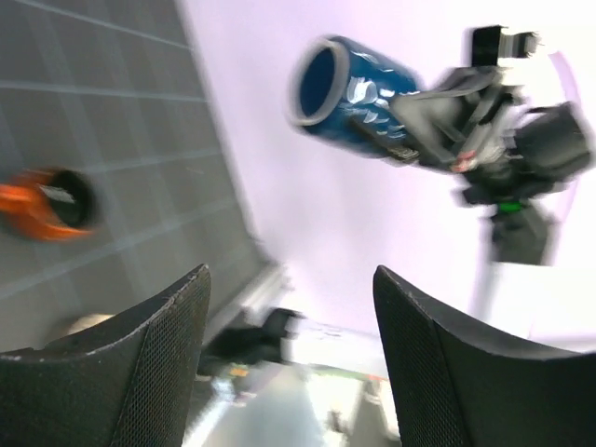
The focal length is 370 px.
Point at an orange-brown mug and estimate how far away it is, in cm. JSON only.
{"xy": [50, 204], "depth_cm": 39.8}
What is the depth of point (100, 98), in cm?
52.9
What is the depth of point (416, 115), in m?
0.30
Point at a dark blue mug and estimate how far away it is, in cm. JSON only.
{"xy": [346, 84], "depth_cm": 27.0}
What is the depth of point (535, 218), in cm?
39.5
